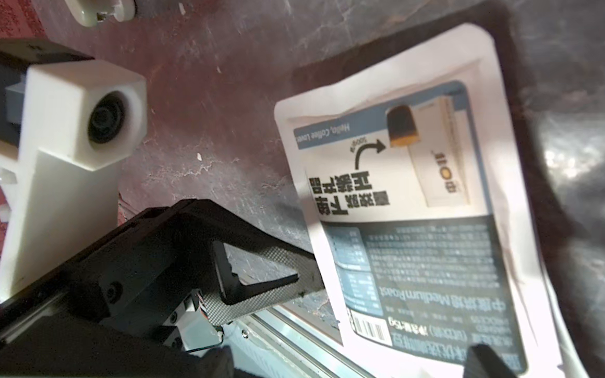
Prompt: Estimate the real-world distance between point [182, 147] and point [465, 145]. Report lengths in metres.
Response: I get 0.278 m.

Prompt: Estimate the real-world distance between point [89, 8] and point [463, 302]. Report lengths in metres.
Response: I get 0.291 m.

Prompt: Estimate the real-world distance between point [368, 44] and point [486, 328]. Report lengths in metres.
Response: I get 0.104 m.

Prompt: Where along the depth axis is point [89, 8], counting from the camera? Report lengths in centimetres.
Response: Depth: 25.8 cm.

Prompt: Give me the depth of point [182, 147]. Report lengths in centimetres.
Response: Roughly 33.1 cm.

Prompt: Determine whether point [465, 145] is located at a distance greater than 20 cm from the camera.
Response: No.

